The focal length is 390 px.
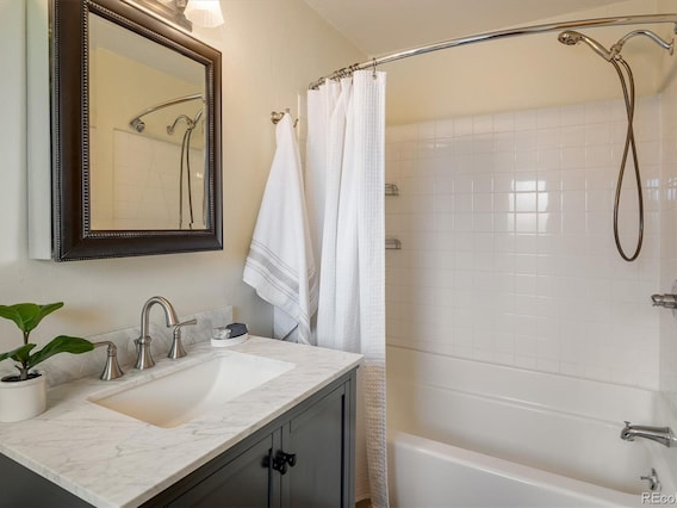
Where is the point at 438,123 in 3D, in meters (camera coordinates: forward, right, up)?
(2.36, 0.61, 0.80)

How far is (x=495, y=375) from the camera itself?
2.17 metres

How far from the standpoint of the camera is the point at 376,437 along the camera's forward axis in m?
1.57

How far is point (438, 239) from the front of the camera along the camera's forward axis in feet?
7.82

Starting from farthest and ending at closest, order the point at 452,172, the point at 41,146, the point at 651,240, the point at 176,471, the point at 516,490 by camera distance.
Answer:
the point at 452,172
the point at 651,240
the point at 516,490
the point at 41,146
the point at 176,471

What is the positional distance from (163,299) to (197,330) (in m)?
0.31

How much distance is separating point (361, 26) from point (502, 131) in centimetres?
98

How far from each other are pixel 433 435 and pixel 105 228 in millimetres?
1957

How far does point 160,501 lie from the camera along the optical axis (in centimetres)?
67

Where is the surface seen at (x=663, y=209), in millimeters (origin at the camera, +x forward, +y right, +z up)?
(1808, 1517, 209)

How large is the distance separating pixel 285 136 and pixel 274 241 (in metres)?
0.44

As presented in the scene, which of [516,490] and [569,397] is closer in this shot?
[516,490]

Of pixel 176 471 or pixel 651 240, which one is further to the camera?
pixel 651 240

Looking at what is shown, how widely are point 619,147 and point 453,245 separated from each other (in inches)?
37.2

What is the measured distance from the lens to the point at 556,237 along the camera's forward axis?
2072 mm

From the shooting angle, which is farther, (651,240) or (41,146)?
(651,240)

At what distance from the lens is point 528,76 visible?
2.17m

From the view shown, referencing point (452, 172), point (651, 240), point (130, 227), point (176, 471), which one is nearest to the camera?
point (176, 471)

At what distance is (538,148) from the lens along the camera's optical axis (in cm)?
209

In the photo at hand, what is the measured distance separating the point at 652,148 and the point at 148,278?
228cm

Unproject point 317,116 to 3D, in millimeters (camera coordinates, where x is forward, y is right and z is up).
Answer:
(1735, -94, 619)

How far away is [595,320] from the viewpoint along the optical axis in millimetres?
2008

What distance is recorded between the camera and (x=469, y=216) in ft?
7.51
